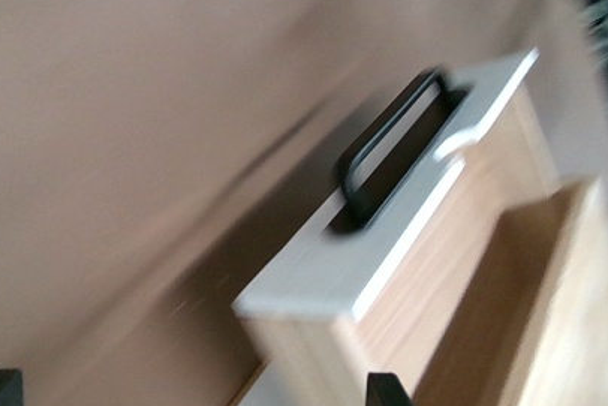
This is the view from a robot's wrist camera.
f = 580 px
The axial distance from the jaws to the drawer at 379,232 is 6.5 in.
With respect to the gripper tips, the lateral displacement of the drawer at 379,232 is 3.6 in to the right.
